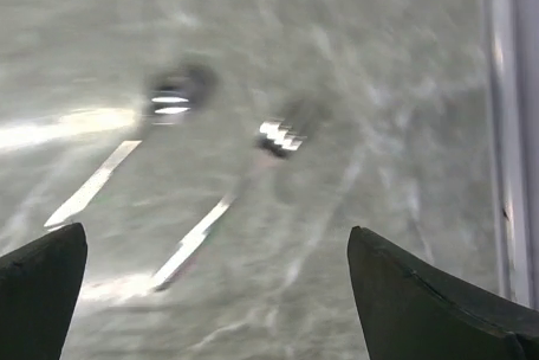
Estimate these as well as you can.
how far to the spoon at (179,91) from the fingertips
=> The separation between the fingertips and the spoon at (179,91) measures 0.213 meters.
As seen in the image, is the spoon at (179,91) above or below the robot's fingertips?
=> The spoon at (179,91) appears above the robot's fingertips in the image.
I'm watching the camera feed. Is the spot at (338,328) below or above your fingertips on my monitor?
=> In the photo, the spot at (338,328) is below the fingertips.
